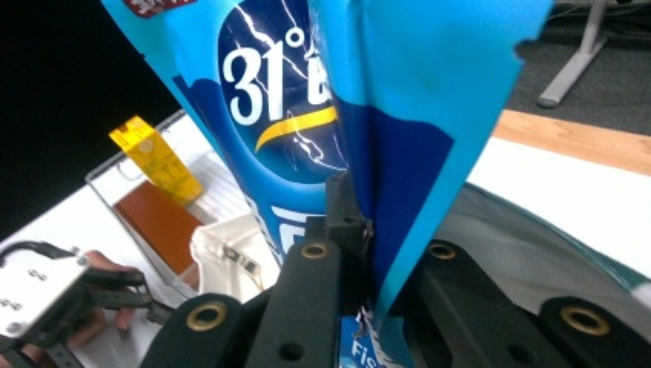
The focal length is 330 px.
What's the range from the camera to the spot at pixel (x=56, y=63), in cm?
Around 95.1 cm.

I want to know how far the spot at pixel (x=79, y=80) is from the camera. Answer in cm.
Around 100.3 cm.

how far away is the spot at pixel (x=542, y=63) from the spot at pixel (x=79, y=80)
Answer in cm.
They're about 176.0 cm apart.

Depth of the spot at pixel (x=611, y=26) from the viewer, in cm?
144.9 cm.

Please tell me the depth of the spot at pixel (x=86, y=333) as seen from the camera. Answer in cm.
Estimated at 32.4 cm.

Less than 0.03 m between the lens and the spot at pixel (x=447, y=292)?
No

